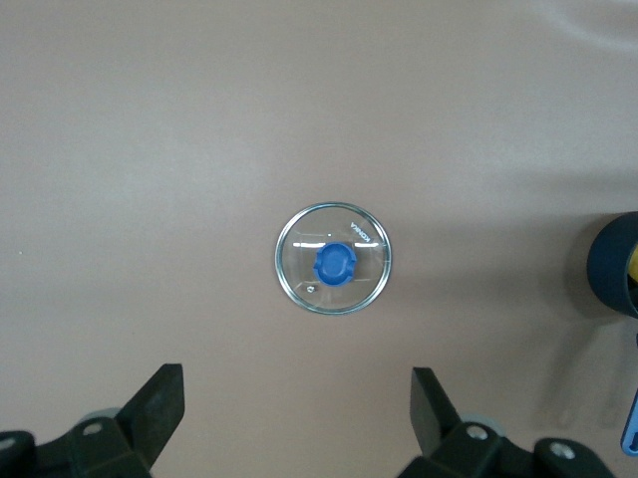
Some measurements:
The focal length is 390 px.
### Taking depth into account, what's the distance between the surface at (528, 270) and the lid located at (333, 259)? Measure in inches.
Approximately 12.0 in.

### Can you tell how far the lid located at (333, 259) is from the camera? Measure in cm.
Approximately 53.5 cm.

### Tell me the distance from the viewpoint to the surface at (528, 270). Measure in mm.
Approximately 588 mm.

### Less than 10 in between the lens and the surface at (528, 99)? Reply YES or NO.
NO.

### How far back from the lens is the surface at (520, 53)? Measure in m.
Approximately 0.556 m.

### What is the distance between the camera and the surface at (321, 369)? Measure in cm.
Approximately 60.0 cm.

